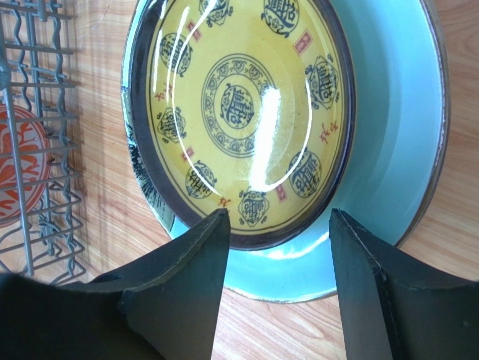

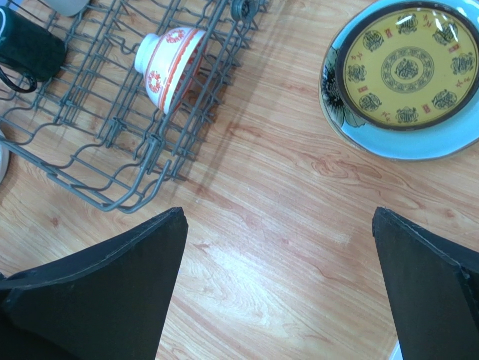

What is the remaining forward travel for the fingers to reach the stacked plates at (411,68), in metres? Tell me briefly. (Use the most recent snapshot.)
0.239 meters from the fingertips.
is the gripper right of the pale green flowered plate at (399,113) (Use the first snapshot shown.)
No
